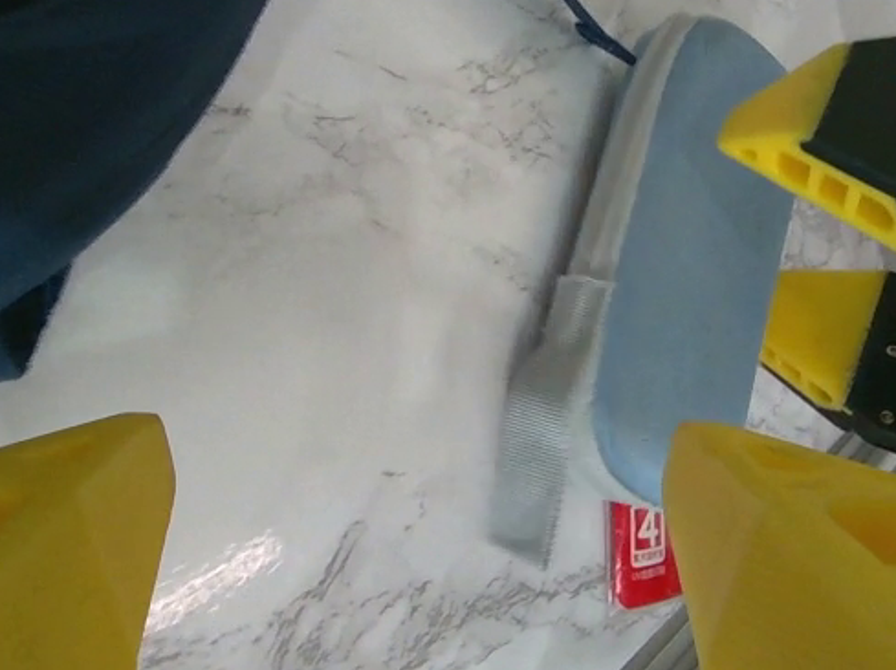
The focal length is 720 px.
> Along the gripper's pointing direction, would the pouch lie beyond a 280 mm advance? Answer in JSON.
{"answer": false}
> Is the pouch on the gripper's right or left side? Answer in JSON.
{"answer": "right"}
